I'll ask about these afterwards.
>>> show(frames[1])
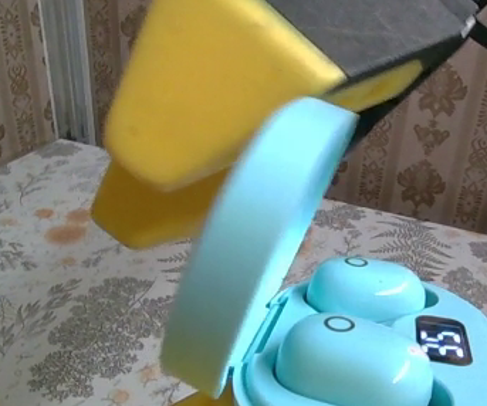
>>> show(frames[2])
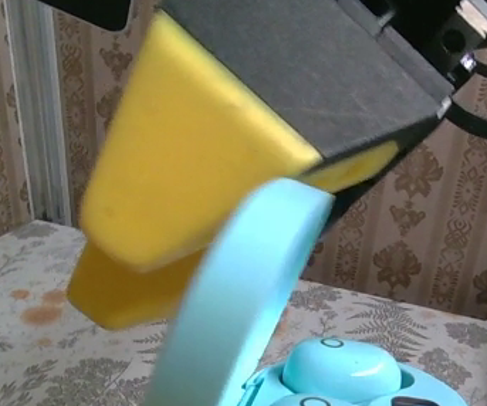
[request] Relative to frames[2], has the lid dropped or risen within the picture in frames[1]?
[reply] risen
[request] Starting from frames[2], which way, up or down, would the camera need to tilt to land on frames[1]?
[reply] down
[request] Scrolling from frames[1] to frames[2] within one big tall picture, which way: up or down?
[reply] up
